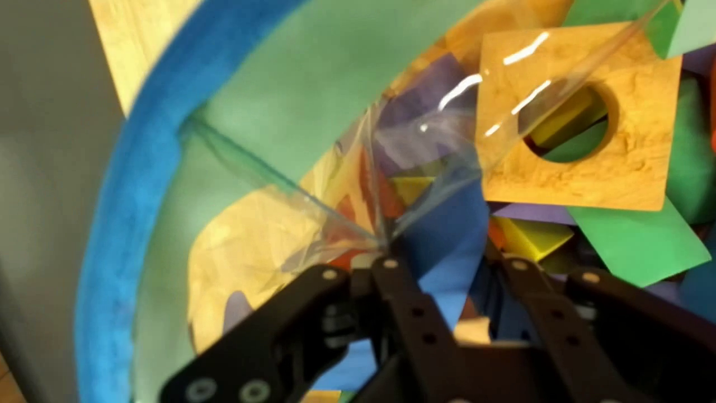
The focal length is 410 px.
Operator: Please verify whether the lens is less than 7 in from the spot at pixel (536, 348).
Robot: yep
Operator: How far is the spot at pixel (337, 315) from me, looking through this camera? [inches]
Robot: Around 4.5 in.
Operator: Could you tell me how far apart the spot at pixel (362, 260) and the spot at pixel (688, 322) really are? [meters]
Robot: Around 0.098 m.
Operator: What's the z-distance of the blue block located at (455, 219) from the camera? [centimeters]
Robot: Depth: 14.0 cm.
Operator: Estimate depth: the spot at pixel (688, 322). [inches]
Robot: Depth: 3.9 in.
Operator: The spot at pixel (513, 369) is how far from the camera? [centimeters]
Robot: Maybe 8.7 cm.
